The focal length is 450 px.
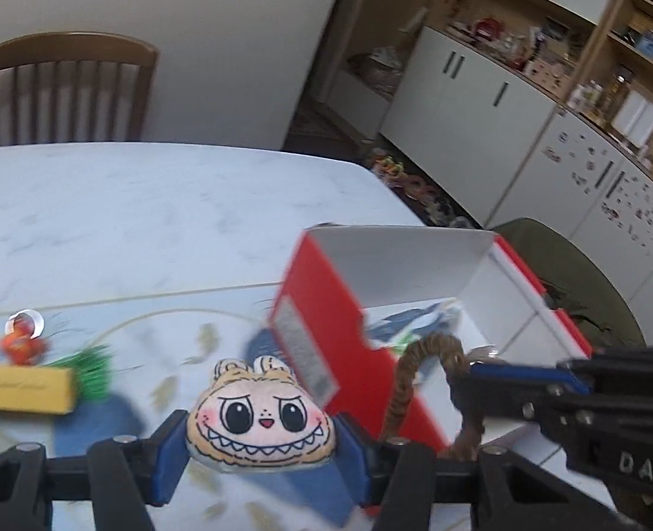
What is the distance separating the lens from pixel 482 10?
7.722 feet

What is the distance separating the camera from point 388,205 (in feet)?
2.316

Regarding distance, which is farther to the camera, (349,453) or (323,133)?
(323,133)

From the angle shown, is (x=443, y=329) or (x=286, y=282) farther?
(x=443, y=329)

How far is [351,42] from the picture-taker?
2977 mm

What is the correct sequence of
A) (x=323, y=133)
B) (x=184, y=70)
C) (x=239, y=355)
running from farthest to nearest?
(x=323, y=133)
(x=184, y=70)
(x=239, y=355)

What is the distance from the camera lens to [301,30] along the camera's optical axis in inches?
50.17

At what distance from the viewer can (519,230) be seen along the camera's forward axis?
0.918 metres

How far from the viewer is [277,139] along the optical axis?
154.2 centimetres

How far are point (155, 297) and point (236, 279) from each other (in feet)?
0.290

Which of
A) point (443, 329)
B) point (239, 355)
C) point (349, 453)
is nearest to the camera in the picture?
point (349, 453)

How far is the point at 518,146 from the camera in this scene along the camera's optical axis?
6.685 feet

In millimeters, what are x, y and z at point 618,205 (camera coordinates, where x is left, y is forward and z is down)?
(-1301, 1652, -301)

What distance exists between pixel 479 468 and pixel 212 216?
465 millimetres

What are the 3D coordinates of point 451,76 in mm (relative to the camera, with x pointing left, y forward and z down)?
(-729, 2296, -1075)

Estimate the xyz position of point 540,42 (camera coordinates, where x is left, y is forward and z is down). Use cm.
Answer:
(-125.4, 211.4, -129.5)

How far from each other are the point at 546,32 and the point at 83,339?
2.701 m

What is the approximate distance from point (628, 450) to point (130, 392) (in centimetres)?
31.9

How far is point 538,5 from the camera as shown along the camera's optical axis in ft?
6.420

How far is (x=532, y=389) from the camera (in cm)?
15.5

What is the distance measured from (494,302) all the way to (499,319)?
0.022 metres

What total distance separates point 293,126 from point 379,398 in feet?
9.017

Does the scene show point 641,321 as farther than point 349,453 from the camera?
Yes
